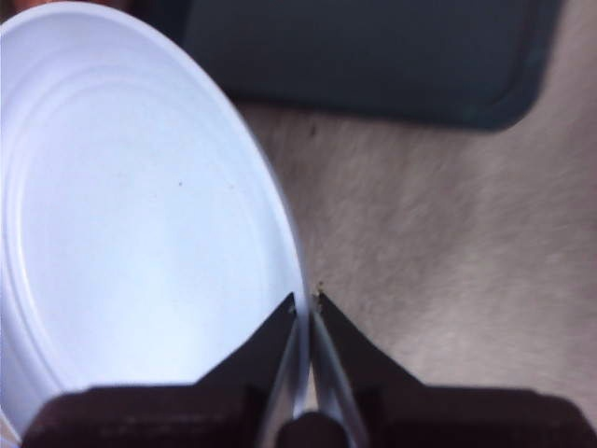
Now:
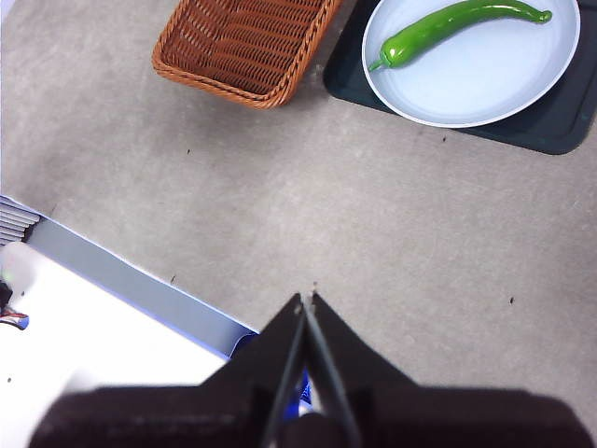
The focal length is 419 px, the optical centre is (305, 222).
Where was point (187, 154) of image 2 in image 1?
out of view
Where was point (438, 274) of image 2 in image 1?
hidden
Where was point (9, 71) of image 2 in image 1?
out of view
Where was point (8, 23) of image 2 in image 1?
out of view
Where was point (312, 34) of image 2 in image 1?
out of view
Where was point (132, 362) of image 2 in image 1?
out of view
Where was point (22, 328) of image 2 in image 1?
out of view
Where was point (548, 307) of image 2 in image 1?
hidden
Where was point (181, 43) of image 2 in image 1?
out of view
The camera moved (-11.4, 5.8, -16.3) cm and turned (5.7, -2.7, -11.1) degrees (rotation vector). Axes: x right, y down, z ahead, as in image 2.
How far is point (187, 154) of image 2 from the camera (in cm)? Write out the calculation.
In image 1: out of view, so can't triangulate
Depth by eye: about 52.1 cm
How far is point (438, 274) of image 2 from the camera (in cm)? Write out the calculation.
In image 1: hidden, so can't triangulate
Depth by eye: about 38.9 cm
